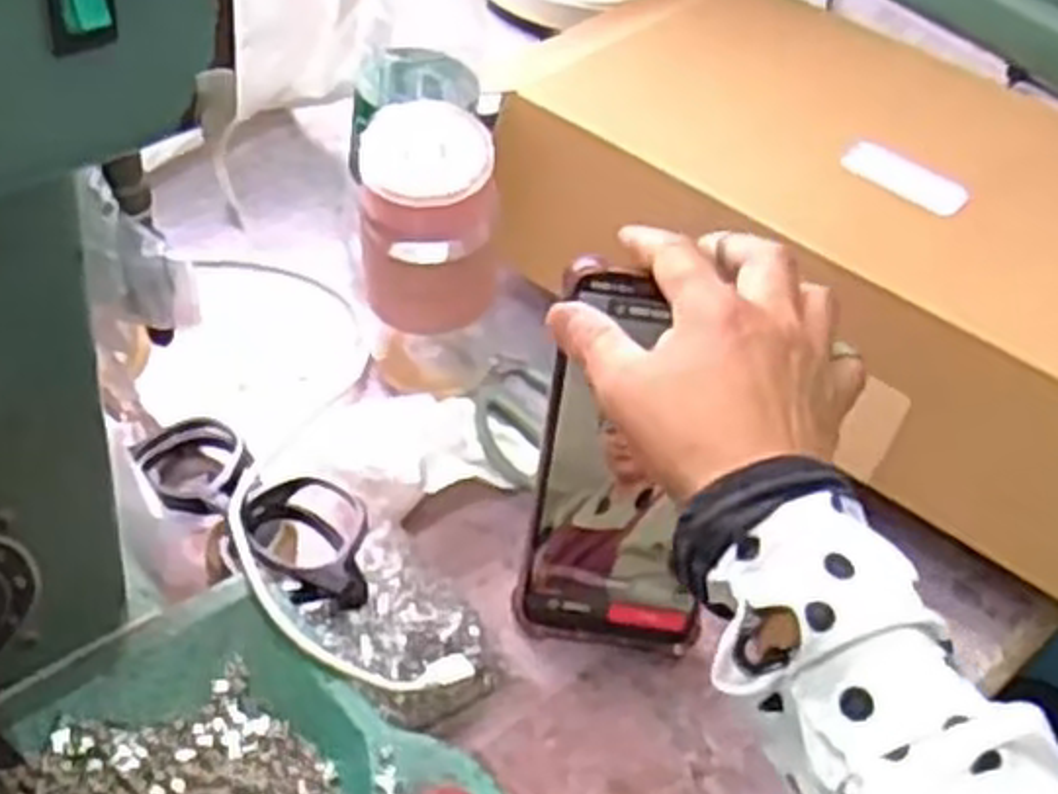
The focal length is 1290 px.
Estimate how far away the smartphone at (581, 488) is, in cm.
52.8
